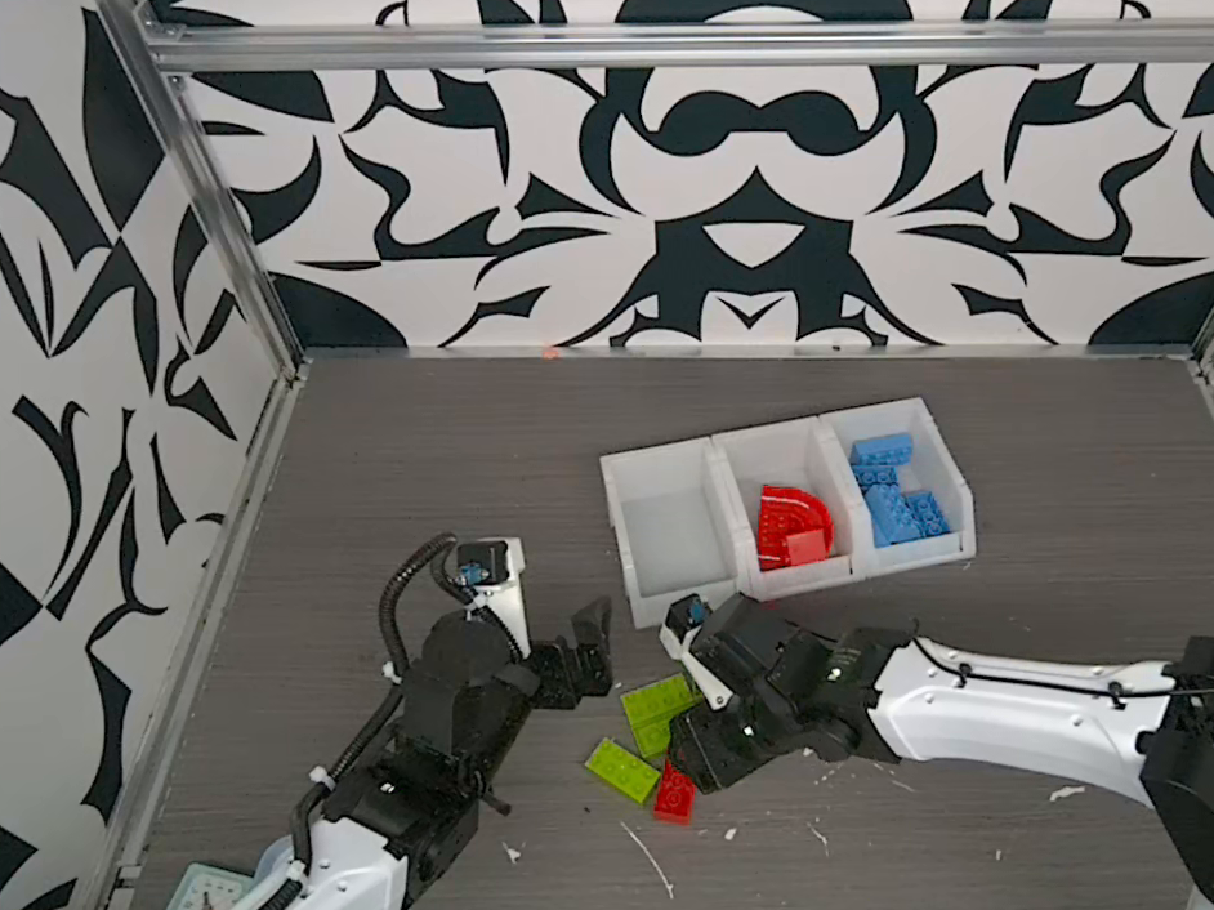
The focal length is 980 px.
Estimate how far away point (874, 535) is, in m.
1.005
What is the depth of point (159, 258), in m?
1.023
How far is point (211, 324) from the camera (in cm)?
111.3
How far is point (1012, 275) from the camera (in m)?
1.211
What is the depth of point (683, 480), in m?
1.062
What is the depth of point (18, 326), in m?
0.811
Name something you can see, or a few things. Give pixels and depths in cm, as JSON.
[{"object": "blue lego brick studs", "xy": [871, 460], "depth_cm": 110.4}, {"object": "aluminium frame crossbar", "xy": [138, 47], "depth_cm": 93.7}]
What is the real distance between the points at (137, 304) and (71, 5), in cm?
27.2
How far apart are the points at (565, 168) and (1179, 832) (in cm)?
87.7
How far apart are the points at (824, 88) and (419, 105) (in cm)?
42.4
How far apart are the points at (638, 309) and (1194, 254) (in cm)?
68.1
